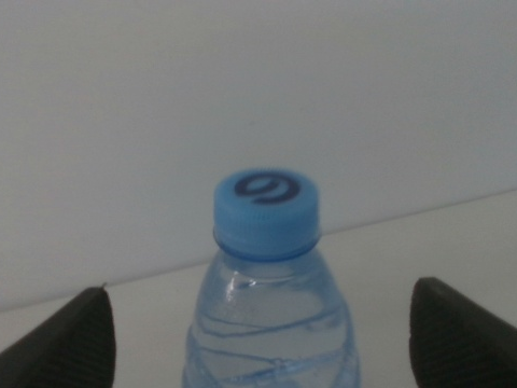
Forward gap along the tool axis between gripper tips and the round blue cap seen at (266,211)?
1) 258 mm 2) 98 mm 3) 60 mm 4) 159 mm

1)

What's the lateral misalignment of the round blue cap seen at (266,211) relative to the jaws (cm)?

Right 1.4 cm.

